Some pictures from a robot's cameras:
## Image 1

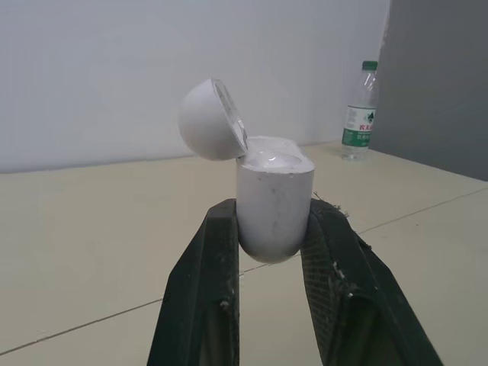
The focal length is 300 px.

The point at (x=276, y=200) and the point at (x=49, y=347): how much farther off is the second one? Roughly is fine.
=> 132 mm
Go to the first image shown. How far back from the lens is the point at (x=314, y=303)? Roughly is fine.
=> 73 mm
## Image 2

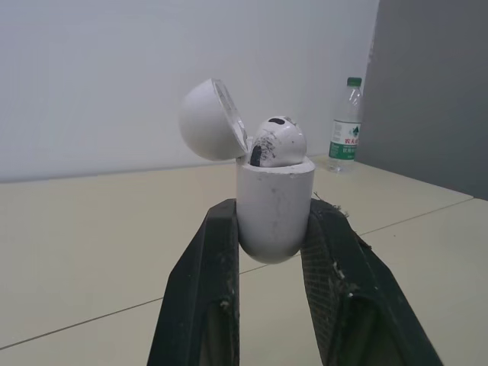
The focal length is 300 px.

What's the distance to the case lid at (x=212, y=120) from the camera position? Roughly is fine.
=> 69 mm
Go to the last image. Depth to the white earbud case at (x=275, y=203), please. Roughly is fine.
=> 74 mm
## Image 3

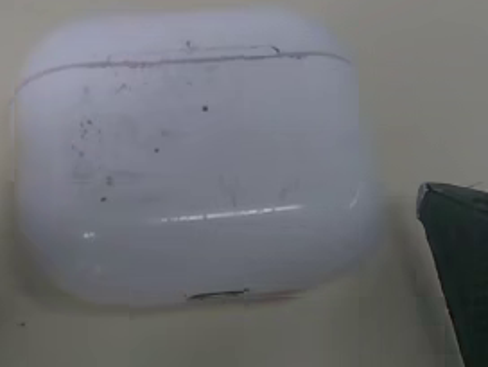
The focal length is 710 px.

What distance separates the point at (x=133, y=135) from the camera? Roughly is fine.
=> 90 mm
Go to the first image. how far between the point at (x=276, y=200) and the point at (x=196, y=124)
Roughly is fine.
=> 27 mm
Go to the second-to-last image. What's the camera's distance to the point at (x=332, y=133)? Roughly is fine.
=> 721 mm
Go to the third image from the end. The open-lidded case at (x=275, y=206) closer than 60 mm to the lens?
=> no
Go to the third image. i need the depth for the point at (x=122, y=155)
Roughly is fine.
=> 89 mm
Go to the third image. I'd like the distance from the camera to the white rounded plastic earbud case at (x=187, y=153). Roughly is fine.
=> 91 mm
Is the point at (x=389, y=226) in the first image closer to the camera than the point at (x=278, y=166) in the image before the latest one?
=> no
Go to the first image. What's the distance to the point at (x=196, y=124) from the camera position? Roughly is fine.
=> 70 mm
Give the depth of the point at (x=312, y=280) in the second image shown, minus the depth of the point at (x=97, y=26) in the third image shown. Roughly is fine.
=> -26 mm
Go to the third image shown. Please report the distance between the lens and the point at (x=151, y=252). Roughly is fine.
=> 89 mm
